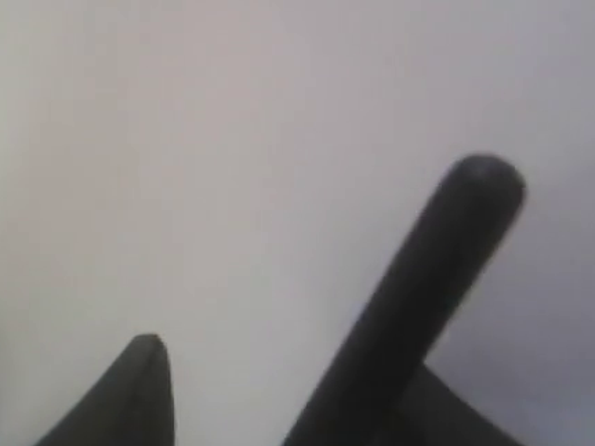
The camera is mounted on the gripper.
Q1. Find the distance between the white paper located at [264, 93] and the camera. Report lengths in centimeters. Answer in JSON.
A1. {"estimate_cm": 16.0}

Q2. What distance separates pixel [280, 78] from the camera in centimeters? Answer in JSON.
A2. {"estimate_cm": 15.7}

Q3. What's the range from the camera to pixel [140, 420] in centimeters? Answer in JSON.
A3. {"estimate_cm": 9.5}

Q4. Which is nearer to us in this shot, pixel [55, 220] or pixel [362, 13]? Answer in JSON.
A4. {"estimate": "pixel [362, 13]"}

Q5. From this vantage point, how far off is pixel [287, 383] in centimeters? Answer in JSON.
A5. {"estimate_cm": 15.2}

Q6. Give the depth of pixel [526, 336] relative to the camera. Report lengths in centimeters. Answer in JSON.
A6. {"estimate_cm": 11.8}

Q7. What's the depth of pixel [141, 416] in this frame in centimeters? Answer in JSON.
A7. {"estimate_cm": 9.5}

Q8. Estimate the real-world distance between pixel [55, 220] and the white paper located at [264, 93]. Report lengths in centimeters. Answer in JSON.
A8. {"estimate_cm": 10.1}

